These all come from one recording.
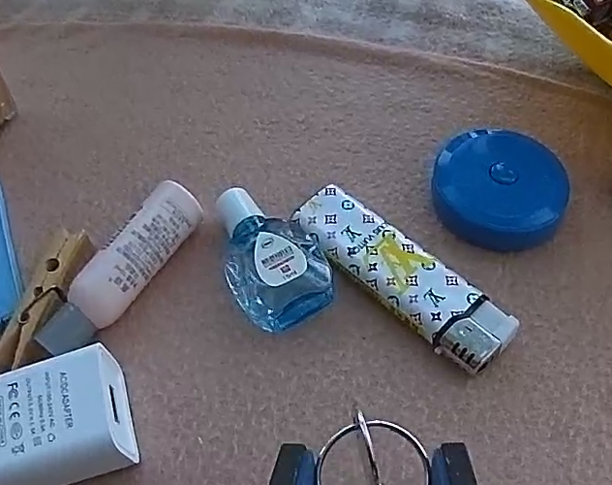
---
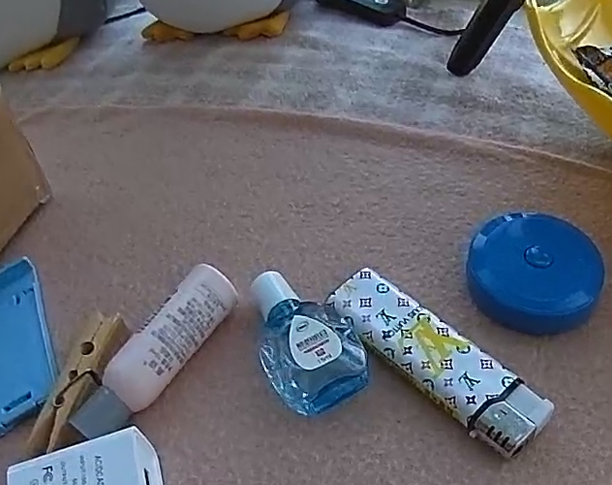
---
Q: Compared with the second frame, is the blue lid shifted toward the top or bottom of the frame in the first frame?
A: Top
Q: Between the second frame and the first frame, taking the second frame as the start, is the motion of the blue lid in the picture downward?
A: No
